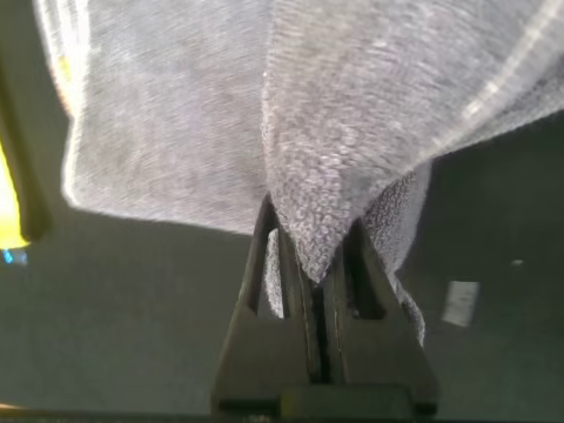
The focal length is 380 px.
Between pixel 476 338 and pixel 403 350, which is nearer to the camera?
pixel 403 350

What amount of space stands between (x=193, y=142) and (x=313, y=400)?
0.168 m

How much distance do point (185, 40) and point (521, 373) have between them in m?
0.271

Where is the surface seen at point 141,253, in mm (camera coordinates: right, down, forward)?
(-97, 29, 261)

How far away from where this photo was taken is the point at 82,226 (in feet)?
0.865

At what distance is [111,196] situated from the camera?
0.734 ft

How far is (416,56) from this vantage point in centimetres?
13.2

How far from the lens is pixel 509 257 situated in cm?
20.8

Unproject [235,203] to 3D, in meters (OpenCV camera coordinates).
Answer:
(-0.026, -0.004, 0.215)

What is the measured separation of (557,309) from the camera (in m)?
0.213

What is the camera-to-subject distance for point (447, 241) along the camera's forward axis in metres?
0.212

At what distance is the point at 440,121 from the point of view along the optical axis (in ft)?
0.447

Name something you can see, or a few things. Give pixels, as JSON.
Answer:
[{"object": "pinched cloth", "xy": [329, 223]}]

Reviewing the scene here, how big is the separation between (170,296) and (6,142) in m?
0.149

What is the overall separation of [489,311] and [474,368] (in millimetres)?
42

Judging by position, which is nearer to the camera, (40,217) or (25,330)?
(40,217)

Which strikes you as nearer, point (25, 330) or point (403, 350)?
point (403, 350)

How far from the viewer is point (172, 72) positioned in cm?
19.8
